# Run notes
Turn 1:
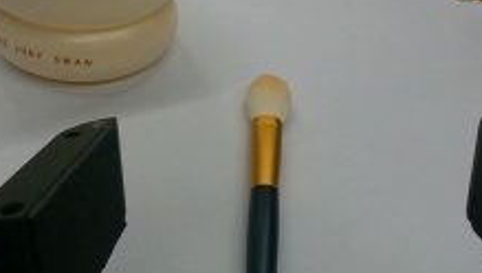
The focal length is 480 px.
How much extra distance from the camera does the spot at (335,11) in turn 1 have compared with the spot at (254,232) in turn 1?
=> about 6.4 in
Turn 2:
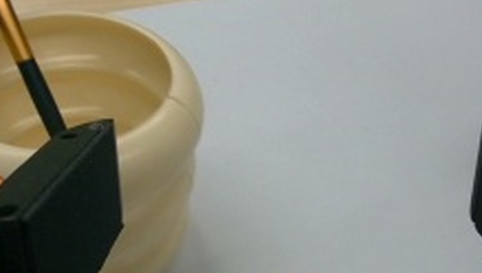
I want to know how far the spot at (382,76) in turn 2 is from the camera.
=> about 15.1 in
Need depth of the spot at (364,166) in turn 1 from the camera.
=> about 9.5 in
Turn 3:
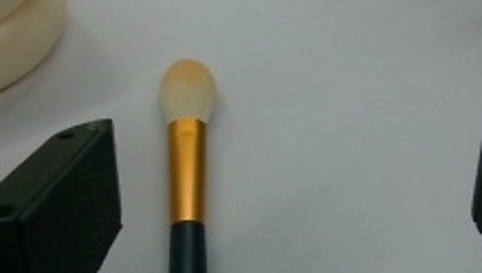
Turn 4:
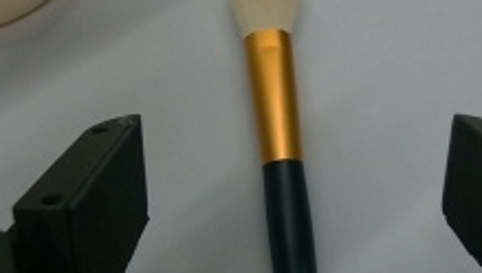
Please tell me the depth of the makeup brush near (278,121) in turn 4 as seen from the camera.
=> about 5.8 in
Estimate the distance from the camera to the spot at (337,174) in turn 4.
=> about 6.0 in
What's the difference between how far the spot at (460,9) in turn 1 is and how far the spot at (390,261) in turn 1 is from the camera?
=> about 7.4 in
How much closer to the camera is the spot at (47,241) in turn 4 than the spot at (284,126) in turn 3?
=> 5.7 in
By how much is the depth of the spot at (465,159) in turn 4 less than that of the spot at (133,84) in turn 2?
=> 5.0 in
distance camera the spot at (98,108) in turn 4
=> about 6.3 in
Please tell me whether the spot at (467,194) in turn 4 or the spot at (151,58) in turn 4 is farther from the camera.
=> the spot at (151,58) in turn 4
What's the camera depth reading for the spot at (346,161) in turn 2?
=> about 12.2 in
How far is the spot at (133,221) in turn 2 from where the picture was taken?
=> about 7.2 in
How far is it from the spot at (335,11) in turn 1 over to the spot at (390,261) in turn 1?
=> about 8.4 in
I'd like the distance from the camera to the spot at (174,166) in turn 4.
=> about 6.0 in
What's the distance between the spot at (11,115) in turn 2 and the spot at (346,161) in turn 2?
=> about 7.7 in
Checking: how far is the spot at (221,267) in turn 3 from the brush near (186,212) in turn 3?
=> about 0.9 in
